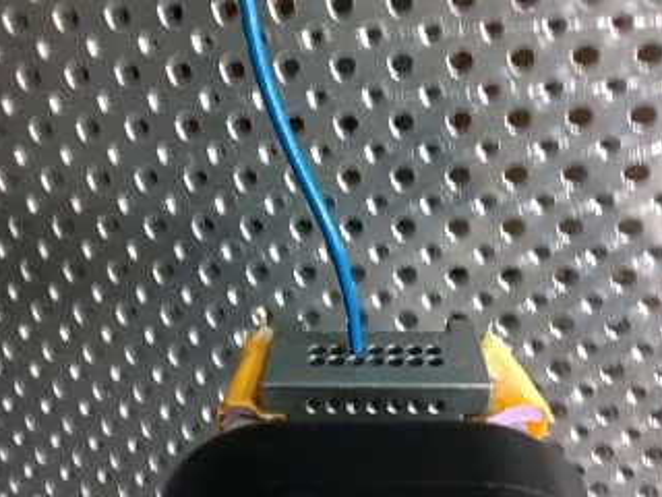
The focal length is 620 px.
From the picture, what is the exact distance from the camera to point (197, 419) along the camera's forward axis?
0.937 feet

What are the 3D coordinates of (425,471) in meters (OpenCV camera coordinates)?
(0.012, 0.029, 0.081)

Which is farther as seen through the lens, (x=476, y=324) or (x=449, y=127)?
(x=476, y=324)

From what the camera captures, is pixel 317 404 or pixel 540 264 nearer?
pixel 317 404

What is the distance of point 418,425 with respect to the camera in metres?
0.089

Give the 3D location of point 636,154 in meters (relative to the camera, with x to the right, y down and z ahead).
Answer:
(0.104, -0.032, 0.209)

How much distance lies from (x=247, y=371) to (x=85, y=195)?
0.155m

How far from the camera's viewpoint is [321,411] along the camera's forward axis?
121mm

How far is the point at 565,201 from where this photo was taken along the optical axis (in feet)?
0.717

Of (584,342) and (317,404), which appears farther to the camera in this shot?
(584,342)

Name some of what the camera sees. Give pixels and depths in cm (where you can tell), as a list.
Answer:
- dark grey connector (375, 365): 12.3 cm
- blue cable (307, 177)

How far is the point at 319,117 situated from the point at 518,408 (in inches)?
5.45

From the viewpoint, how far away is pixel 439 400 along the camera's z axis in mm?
117

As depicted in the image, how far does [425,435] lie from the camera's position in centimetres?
8.7

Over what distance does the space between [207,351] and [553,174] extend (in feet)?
0.520

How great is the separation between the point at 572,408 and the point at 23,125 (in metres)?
0.243

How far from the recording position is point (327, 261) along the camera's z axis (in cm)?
24.5

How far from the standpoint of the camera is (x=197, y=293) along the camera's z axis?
26.5 centimetres
